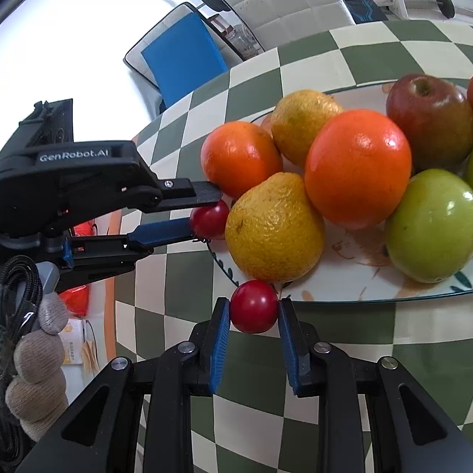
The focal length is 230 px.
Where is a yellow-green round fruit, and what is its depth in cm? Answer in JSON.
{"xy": [273, 232], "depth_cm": 11.2}
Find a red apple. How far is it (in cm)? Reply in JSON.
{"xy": [423, 119], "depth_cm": 7.7}
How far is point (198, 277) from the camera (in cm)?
22.4
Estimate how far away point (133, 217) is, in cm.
32.9
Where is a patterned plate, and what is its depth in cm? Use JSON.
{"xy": [354, 270], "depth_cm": 13.3}
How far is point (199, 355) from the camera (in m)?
0.08
